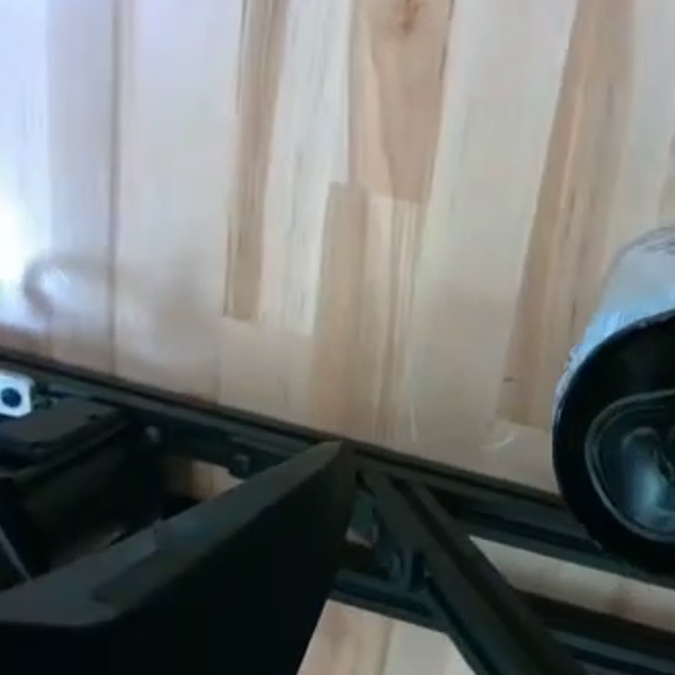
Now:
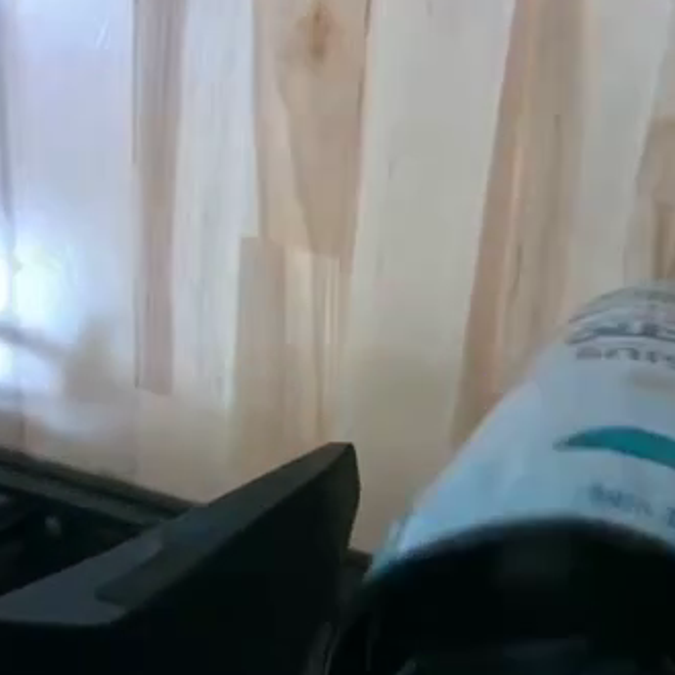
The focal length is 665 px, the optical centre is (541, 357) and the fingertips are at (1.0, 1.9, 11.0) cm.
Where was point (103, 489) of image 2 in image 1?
[192, 405]
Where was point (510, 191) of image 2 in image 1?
[568, 145]
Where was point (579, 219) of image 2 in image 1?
[624, 173]
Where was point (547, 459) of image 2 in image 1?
out of view
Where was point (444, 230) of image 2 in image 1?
[510, 178]
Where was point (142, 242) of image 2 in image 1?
[236, 186]
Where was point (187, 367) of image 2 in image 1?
[273, 297]
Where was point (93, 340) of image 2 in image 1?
[183, 275]
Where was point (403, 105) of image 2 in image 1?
[480, 73]
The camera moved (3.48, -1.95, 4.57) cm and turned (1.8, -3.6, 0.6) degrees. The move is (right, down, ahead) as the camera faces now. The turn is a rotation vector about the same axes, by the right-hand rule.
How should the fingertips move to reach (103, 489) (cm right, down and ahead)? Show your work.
In image 1: (192, 405)
Lens distortion: small
Corrected for the turn = (192, 405) rotated by (-1.8, 3.6, -0.6) degrees = (243, 428)
Shift in x = 243 − 103 = 140 px
Pixels from centre = 243 − 541 = -298 px
Depth = (focal length × move right − pixels from centre × move ahead) / shift = (665 × 3.48 − (-298) × 4.57) / 140 = (2314.2 − (-1361.86)) / 140 = 3676.06 / 140 = 26.3 cm
Right of the camera ≈ -17.6 cm
Down from the camera ≈ 5.3 cm
From the fingertips = (right, down, depth) − fingertips = (-17.6, 5.3, 26.3) − (1.0, 1.9, 11.0) = (-18.6, 3.4, 15.3) cm
Would the fingertips close on that exact spot? no
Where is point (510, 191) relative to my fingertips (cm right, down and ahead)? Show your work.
In image 1: (568, 145)
Lens distortion: small
Corrected for the turn = (568, 145) rotated by (-1.8, 3.6, -0.6) degrees = (607, 166)
Shift in x = 607 − 510 = 97 px
Pixels from centre = 607 − 541 = 66 px
Depth = (focal length × move right − pixels from centre × move ahead) / shift = (665 × 3.48 − 66 × 4.57) / 97 = (2314.2 − 301.62) / 97 = 2012.58 / 97 = 20.7 cm
Right of the camera = (x − centre x) × depth / focal length = (510 − 541) × 20.7 / 665 = -1.0 cm
Down from the camera = (y − centre y) × depth / focal length = (191 − 357) × 20.7 / 665 = -5.2 cm
From the fingertips = (right, down, depth) − fingertips = (-1.0, -5.2, 20.7) − (1.0, 1.9, 11.0) = (-2.0, -7.1, 9.7) cm
Would the fingertips close on that exact spot? no
